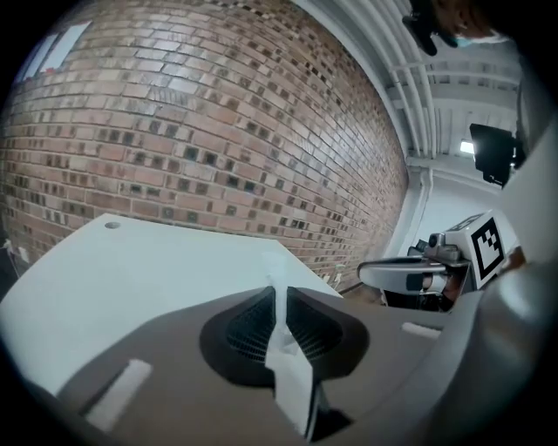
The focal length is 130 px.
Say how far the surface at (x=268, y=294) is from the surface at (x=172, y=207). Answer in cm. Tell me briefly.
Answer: Roughly 53.7 cm.
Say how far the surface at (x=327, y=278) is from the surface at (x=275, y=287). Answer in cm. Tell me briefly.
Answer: Roughly 133.4 cm.
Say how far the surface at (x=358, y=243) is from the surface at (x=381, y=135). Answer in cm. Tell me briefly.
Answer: Roughly 120.5 cm.
